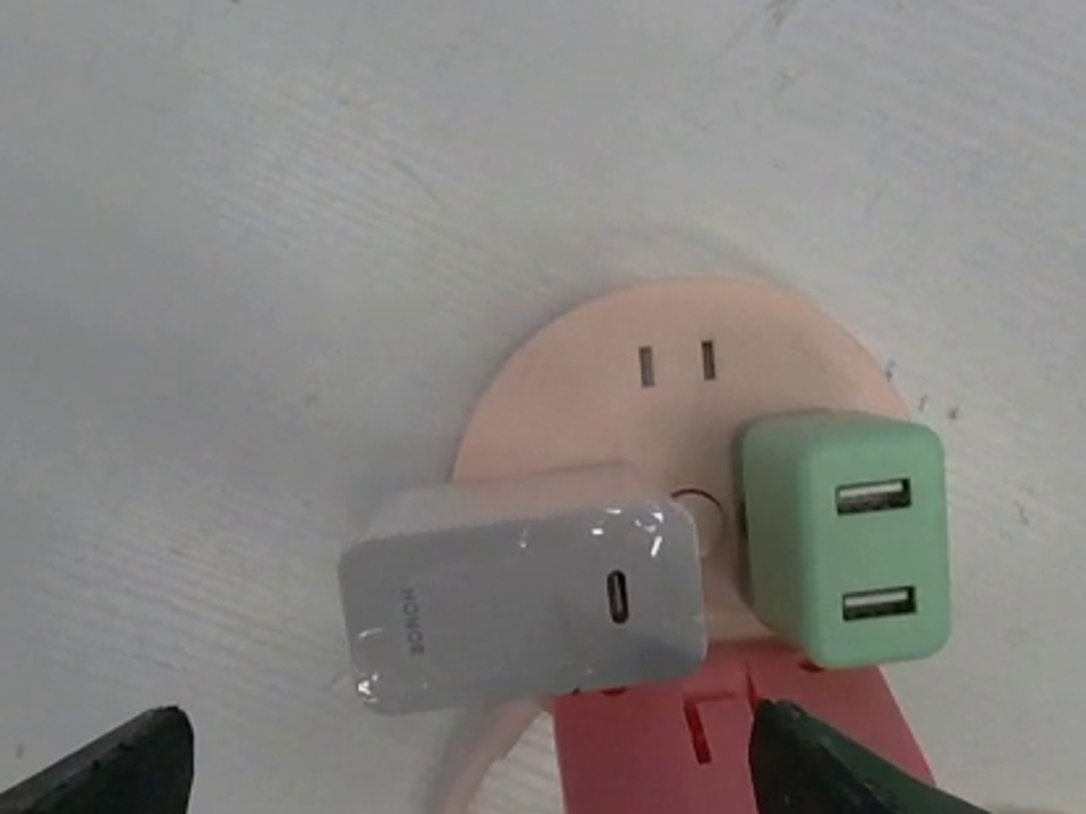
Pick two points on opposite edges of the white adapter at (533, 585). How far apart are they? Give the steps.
Real size ≈ 5.5 cm
Edges: (342, 609), (701, 565)
Apparent size = √((701 − 342)² + (609 − 565)²) = 362 px
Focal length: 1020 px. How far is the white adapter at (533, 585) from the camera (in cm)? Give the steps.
Depth = focal length × real size ÷ apparent size = 1020 × 5.5 ÷ 362 = 15.5 cm
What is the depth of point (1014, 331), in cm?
23.4
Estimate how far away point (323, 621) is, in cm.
24.0
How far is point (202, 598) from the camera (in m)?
0.239
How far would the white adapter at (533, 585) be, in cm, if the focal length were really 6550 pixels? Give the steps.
Depth = focal length × real size ÷ apparent size = 6550 × 5.5 ÷ 362 = 99.5 cm
